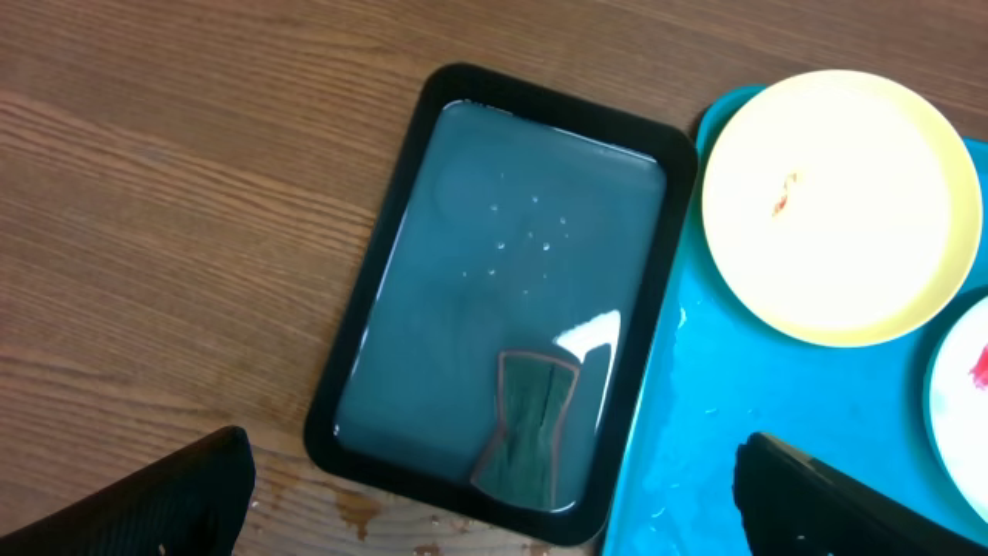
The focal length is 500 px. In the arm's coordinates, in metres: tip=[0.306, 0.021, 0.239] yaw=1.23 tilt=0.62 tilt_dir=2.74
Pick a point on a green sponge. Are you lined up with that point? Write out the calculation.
Green sponge: at (533, 425)
Where the gripper would land, going straight down: (478, 388)
Error right in the image ≈ 0.037 m
Error up in the image ≈ -0.023 m
Image right, in the arm's axes = (cos(yaw), sin(yaw)) = (cos(1.23), sin(1.23)) = (0.334, 0.942)
Image up, in the arm's axes = (-sin(yaw), cos(yaw)) = (-0.942, 0.334)
Move = error right * image right + error up * image up = 0.037 * (0.334, 0.942) + (-0.023) * (-0.942, 0.334) = (0.034, 0.027) m
Target = tip + move = (0.306, 0.021) + (0.034, 0.027) = (0.340, 0.048) m
Length of the move = sqrt(0.034^2 + 0.027^2) = 0.043 m
Lined up (within 0.02 m)? 0.043 >= 0.02, so no
